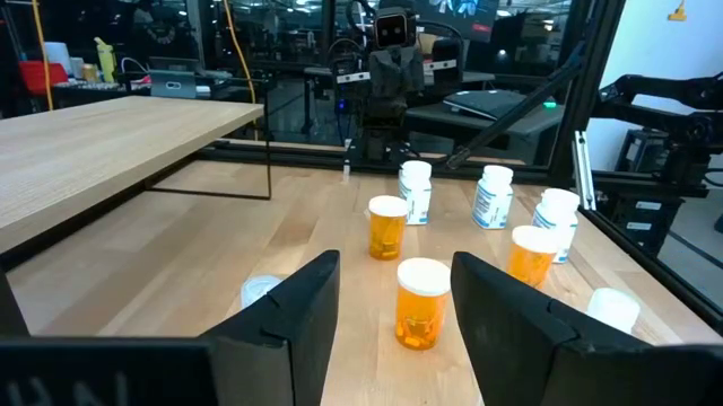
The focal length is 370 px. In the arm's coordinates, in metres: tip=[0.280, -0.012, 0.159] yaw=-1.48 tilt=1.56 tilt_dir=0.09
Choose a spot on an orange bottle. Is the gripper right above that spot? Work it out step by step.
Orange bottle: pixel (423, 302)
Where the gripper would land: below the image
Gap right in the image: about 0.046 m
Gap up in the image: about 0.148 m
Image right, in the arm's axes = (cos(yaw), sin(yaw)) = (cos(-1.48), sin(-1.48)) = (0.091, -0.996)
Image up, in the arm's axes = (-sin(yaw), cos(yaw)) = (0.996, 0.091)
Move = gap right * image right + gap up * image up = 0.046 * (0.091, -0.996) + 0.148 * (0.996, 0.091) = (0.152, -0.032) m
Goal = tip + move = (0.280, -0.012) + (0.152, -0.032) = (0.432, -0.044) m
Length of the move = sqrt(0.152^2 + (-0.032)^2) = 0.155 m
Lined up (within 0.02 m)? 0.155 >= 0.02, so no
